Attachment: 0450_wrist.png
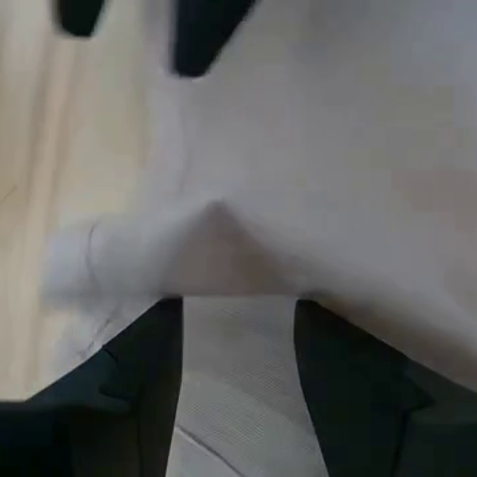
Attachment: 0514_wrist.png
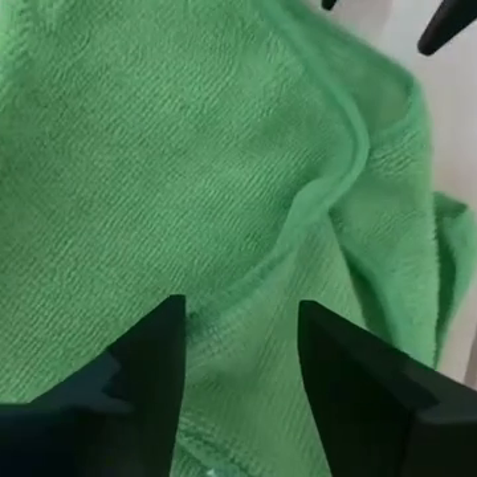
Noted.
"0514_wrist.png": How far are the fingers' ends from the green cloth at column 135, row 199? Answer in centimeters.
Roughly 4.6 cm
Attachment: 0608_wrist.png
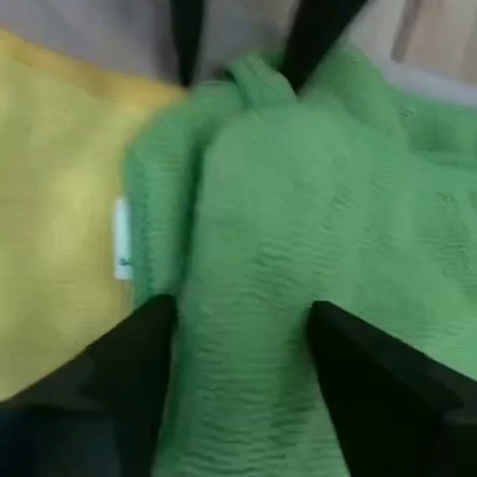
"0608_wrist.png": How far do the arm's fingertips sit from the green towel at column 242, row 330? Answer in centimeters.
Roughly 1.3 cm
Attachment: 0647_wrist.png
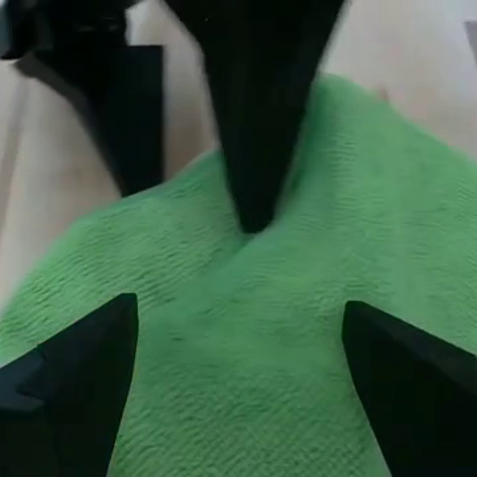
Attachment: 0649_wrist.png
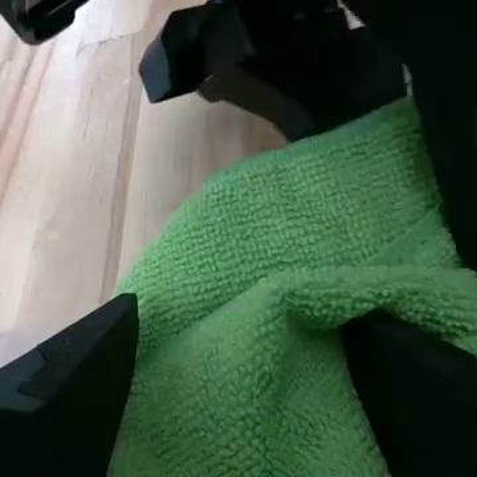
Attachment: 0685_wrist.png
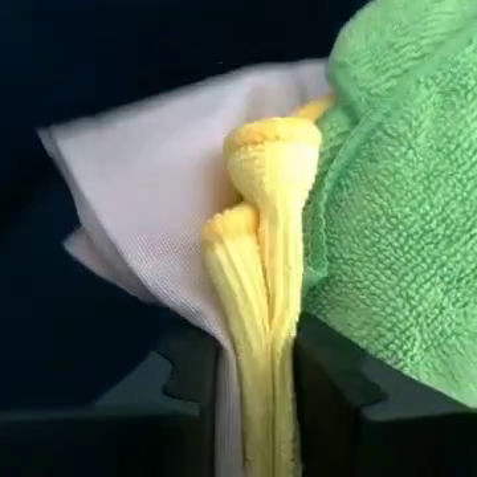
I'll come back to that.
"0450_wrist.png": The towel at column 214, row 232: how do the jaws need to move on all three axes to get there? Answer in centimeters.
Left by 0.7 cm, up by 1.6 cm, forward by 1.8 cm
